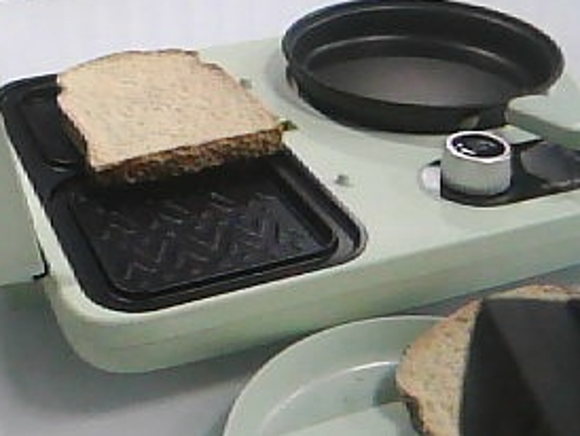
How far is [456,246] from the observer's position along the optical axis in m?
0.496

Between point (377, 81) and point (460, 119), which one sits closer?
point (460, 119)

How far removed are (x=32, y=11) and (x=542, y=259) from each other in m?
0.526

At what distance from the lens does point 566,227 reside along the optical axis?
521 millimetres

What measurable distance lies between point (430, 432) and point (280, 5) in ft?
1.760

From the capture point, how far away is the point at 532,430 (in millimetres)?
96

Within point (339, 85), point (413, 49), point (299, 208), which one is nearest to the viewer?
point (299, 208)

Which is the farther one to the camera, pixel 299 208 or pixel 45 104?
pixel 45 104

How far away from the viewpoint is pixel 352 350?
492 mm

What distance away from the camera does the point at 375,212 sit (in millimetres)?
509

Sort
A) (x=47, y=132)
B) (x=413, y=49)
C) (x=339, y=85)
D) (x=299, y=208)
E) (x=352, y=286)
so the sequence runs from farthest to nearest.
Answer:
(x=413, y=49)
(x=339, y=85)
(x=47, y=132)
(x=299, y=208)
(x=352, y=286)

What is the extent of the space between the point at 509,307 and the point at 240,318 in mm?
354

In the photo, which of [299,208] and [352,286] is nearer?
[352,286]

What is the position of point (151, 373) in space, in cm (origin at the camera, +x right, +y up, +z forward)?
(-6.5, -7.3, 49.3)

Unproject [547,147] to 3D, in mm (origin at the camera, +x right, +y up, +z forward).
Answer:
(134, 38, 562)

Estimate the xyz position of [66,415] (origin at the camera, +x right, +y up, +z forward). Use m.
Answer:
(-0.100, -0.088, 0.468)

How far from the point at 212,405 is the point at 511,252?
0.160m

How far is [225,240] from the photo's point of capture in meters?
0.494

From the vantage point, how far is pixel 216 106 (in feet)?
1.871

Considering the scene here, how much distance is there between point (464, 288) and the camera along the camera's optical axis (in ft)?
1.702

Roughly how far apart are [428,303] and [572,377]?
0.418 metres

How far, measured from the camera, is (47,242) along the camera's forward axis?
474 mm

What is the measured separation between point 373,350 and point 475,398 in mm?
389
